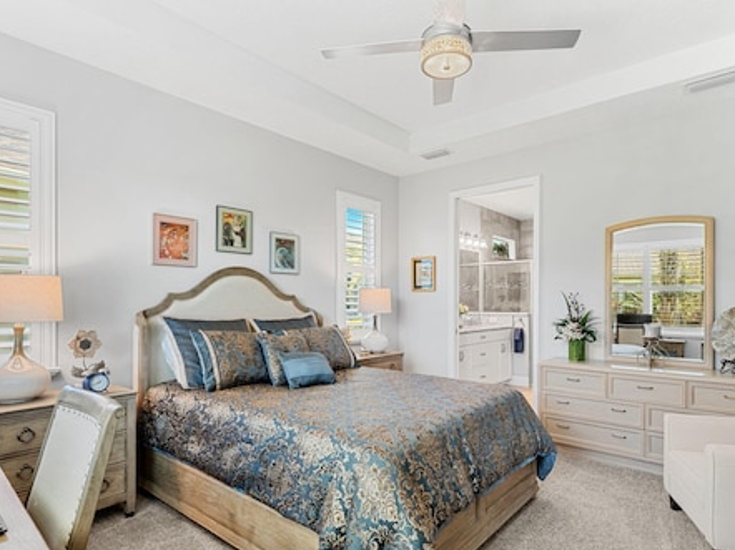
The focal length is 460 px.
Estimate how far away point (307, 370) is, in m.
3.04
